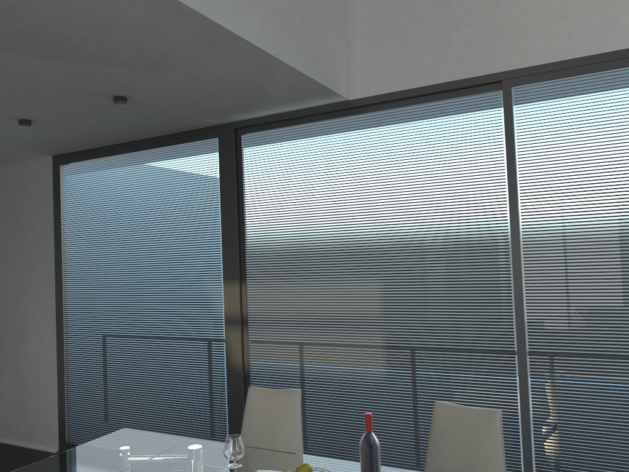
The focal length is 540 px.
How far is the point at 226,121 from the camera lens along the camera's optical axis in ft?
13.3

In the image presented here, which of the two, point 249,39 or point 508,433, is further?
point 508,433

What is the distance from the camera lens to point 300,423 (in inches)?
111

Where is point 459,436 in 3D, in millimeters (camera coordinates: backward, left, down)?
(-2430, -648, 892)

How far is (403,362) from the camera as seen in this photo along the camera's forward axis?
3467 millimetres

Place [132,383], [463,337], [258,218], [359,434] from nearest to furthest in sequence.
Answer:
[463,337] → [359,434] → [258,218] → [132,383]

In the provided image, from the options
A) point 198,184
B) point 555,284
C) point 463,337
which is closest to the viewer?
point 555,284

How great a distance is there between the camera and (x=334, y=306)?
370cm

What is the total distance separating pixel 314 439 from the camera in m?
3.71

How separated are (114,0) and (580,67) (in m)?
2.41

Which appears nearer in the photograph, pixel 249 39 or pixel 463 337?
pixel 249 39

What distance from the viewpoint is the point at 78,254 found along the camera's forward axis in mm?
4863

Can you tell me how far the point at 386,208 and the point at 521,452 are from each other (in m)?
1.64

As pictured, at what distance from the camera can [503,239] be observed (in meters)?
3.17

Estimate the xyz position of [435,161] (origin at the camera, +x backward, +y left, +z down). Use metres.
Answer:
(-3.36, -0.75, -0.46)

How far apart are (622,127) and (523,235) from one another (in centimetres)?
76

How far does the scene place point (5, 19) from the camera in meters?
2.27

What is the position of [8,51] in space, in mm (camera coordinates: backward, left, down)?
(-2603, 1463, -879)

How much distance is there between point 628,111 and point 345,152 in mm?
1658

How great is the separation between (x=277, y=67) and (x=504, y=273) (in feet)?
5.72

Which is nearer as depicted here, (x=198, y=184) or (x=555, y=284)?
(x=555, y=284)

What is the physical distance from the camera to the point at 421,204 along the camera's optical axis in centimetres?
341

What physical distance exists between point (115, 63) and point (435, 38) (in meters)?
1.89
